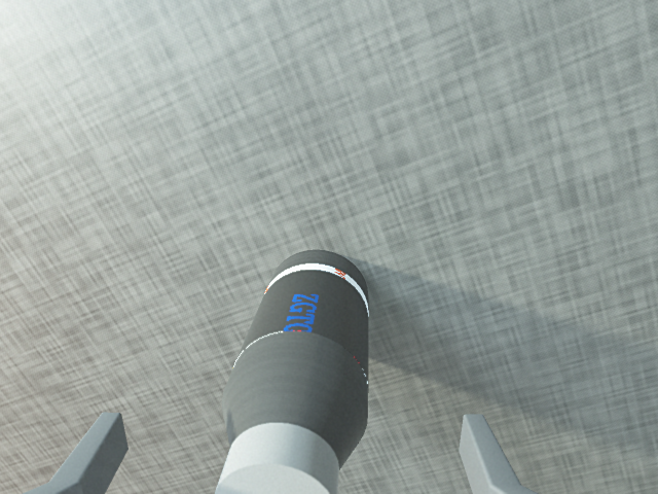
<question>What's the camera depth reading for the bottle at (299, 381)? [centimeters] Tell me briefly.</question>
<answer>About 13.1 cm.</answer>
<question>What's the range from the camera to the surface at (311, 85)? [centimeters] Tell me briefly.</question>
<answer>18.1 cm, roughly.</answer>
<question>What's farther from the viewpoint: the surface at (88, 359) or the surface at (342, 423)? Answer in a sentence.</question>
<answer>The surface at (88, 359) is further away.</answer>
<question>Let me know the depth of the surface at (475, 256). [centimeters] Answer in a sentence.</question>
<answer>It's roughly 20.2 cm from the lens.</answer>
<question>Quick check: how far is the bottle at (299, 381) from the surface at (88, 359)? [centimeters] Tell me briefly.</question>
<answer>Best guess: 15.8 cm.</answer>
